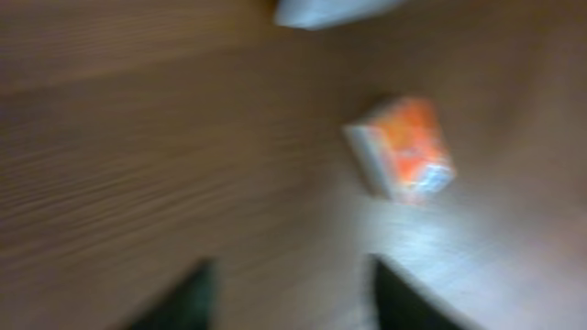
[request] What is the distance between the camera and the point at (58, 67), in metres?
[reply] 0.173 metres
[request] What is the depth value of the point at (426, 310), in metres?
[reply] 0.061 metres
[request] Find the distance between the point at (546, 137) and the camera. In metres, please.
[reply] 0.313 metres
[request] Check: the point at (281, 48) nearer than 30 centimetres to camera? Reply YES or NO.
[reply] YES
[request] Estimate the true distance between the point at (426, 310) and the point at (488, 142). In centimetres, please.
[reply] 28.3 centimetres
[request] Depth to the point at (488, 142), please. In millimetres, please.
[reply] 287 millimetres
